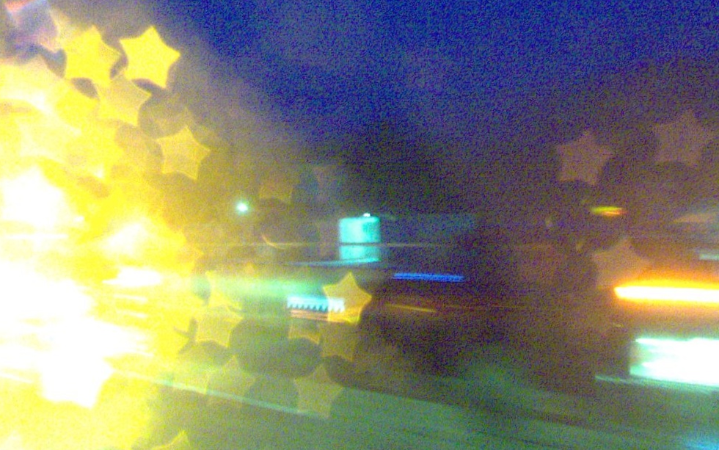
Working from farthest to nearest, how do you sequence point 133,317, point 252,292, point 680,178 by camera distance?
point 680,178 > point 252,292 > point 133,317

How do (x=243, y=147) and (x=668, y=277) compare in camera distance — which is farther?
(x=243, y=147)

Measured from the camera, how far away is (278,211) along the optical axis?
69004 mm

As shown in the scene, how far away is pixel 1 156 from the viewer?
28.1 meters

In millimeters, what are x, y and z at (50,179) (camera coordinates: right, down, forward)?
(-12384, -1778, 29510)

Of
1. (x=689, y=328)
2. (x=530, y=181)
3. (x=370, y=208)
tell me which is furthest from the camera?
(x=370, y=208)

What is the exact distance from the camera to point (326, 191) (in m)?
67.4

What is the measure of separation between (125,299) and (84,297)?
375 mm

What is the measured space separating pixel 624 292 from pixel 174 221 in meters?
74.4

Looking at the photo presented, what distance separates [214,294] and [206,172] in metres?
66.1

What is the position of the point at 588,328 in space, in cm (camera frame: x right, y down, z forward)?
(159, 70, 505)

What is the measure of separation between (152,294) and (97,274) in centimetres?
58

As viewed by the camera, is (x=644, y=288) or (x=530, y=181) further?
(x=530, y=181)

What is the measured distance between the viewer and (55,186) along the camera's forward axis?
29.6m

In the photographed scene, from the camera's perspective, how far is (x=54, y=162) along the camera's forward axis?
97.2ft

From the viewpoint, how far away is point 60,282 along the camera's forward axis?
5998 millimetres

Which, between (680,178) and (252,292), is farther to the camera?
(680,178)

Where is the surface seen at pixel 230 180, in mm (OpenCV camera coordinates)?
(-14027, -4744, 79412)

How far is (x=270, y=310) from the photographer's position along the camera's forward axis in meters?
11.1

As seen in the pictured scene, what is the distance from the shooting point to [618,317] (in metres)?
5.00

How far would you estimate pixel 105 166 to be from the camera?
3127cm

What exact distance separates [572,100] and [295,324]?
36628mm

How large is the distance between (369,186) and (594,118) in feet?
79.1
